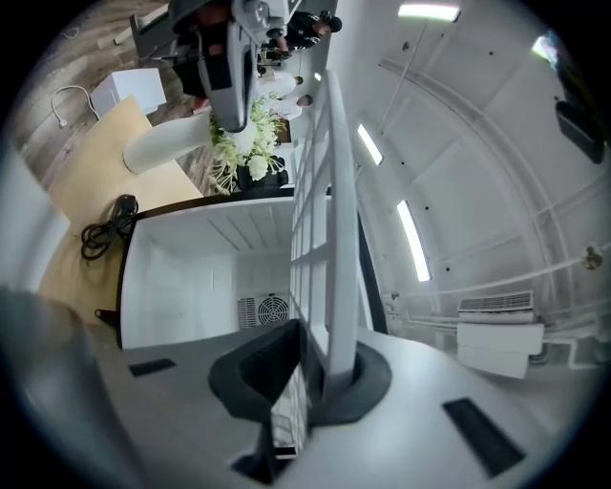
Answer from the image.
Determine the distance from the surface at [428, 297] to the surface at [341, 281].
2.79 m

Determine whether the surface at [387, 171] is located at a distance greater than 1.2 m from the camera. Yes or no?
yes

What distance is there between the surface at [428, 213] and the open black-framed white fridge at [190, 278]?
2.95 m

